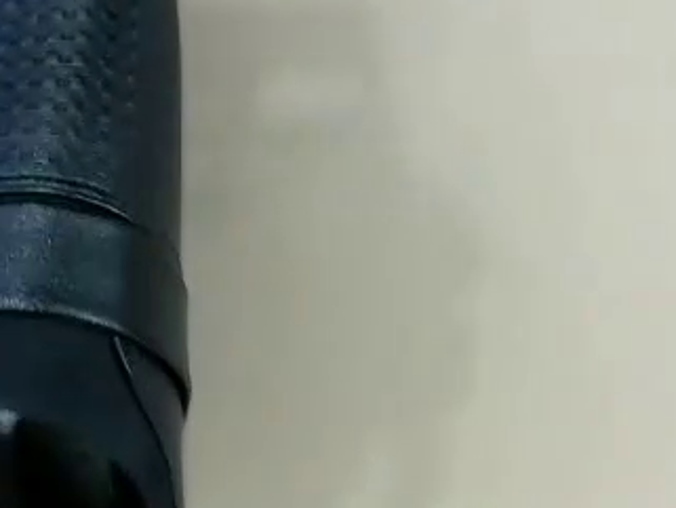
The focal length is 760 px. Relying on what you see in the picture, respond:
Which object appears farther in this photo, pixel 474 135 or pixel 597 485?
pixel 597 485

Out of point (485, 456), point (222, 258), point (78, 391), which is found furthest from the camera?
point (485, 456)

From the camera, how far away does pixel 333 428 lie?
24.0cm

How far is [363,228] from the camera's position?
0.750ft

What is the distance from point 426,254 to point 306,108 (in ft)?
0.19

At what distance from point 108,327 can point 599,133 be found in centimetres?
17.5

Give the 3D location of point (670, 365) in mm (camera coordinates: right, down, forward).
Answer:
(124, 38, 265)

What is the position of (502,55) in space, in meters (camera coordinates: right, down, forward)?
(0.051, -0.061, 0.228)

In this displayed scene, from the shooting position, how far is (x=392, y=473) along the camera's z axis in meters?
0.25

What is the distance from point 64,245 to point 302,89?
0.339 feet

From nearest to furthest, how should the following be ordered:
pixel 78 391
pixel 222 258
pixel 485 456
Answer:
pixel 78 391 < pixel 222 258 < pixel 485 456

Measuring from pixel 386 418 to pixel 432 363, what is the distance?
23 mm

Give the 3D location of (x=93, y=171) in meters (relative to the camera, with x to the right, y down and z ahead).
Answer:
(-0.047, -0.016, 0.142)

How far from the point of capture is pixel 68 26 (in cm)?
15.0

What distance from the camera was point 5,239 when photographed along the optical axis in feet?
0.42

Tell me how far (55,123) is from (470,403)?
0.537 feet

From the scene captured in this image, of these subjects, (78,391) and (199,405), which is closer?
(78,391)

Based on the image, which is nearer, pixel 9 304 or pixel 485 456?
pixel 9 304

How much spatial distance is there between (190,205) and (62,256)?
0.282ft

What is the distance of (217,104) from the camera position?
0.21m

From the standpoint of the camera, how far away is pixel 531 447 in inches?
10.15

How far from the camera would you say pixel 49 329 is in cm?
12.4

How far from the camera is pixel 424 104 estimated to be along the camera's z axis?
0.23m
